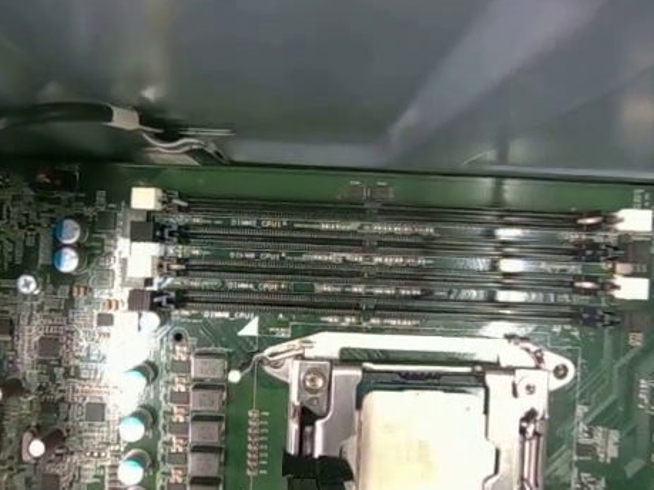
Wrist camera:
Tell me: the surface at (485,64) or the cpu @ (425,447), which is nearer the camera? It's the surface at (485,64).
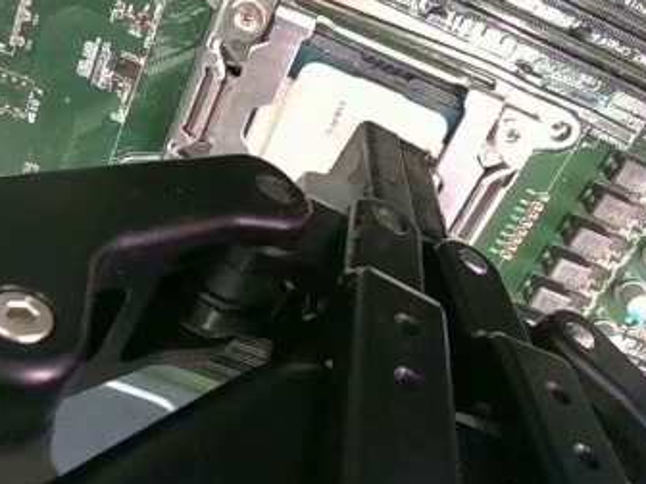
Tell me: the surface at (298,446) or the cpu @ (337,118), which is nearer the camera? It's the surface at (298,446).
